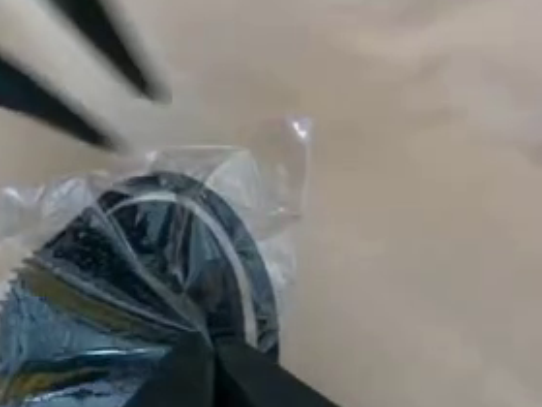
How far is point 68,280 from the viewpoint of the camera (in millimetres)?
129

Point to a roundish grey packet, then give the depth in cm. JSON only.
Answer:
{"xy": [103, 295], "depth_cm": 12.7}

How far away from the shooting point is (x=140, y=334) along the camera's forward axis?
4.86 inches

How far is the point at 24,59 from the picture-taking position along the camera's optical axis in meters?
0.308

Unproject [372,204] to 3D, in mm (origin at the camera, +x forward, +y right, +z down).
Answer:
(193, 29, 1)

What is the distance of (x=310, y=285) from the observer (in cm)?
18.5

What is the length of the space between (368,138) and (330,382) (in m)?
0.080

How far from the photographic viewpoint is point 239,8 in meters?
0.267

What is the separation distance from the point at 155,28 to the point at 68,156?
0.072m

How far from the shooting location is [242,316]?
5.00 inches

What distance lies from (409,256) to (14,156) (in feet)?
0.591

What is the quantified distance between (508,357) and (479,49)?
10.0 cm

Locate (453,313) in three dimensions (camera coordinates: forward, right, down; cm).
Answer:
(16.8, 4.5, 2.8)

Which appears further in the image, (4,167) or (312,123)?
(4,167)

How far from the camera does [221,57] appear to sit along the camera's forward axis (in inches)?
10.01

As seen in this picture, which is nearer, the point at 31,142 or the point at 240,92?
the point at 240,92

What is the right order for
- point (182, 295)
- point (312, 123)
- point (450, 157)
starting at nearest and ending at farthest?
point (182, 295) → point (450, 157) → point (312, 123)

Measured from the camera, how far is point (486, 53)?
0.690 ft
